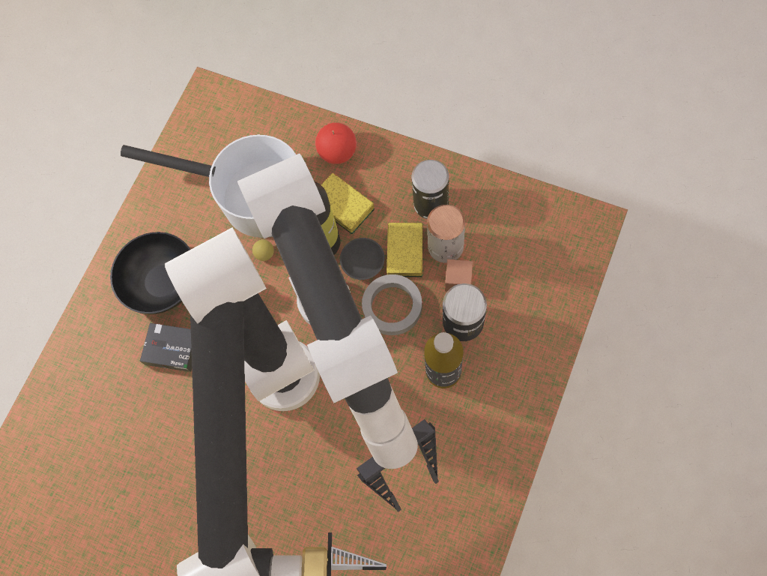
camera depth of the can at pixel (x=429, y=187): 1.48 meters.
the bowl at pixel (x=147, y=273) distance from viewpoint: 1.59 meters.
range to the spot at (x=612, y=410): 2.27 meters.
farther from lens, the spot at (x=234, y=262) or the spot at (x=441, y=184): The spot at (x=441, y=184).
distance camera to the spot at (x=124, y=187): 2.59 meters.
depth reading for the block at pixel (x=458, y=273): 1.50 meters.
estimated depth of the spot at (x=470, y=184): 1.61 meters.
